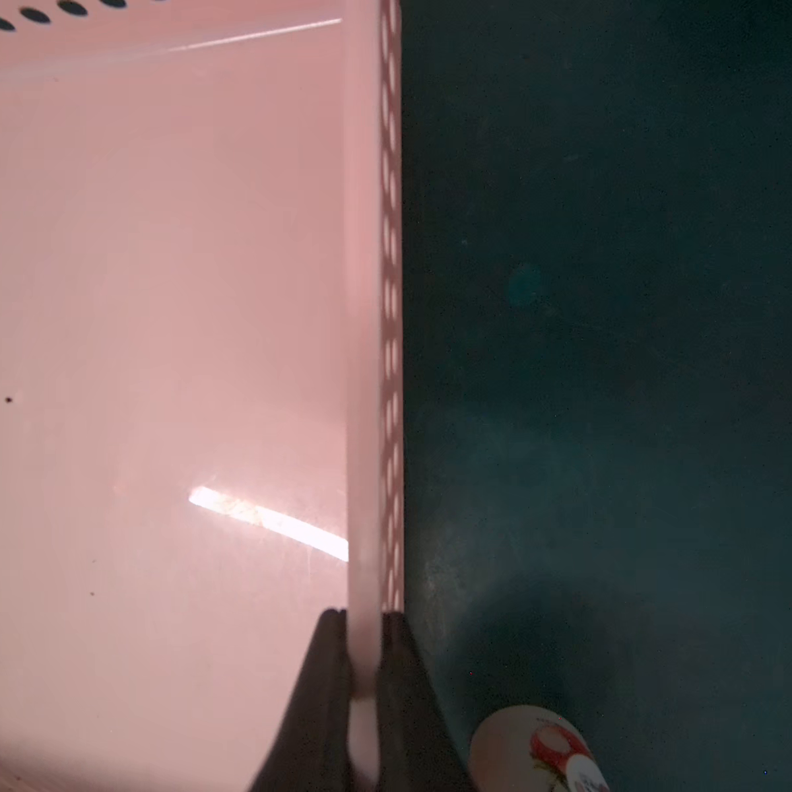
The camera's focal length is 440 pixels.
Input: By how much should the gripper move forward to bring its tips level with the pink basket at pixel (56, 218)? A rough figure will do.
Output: 12 cm or so.
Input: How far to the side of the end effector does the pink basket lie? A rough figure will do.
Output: 12 cm to the left to line up with the pink basket.
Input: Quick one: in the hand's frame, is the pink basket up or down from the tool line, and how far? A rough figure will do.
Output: I'd say 7 cm up.
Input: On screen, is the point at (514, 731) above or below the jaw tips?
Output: The point at (514, 731) appears below the jaw tips in the frame.
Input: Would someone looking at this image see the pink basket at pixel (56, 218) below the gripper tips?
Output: No.
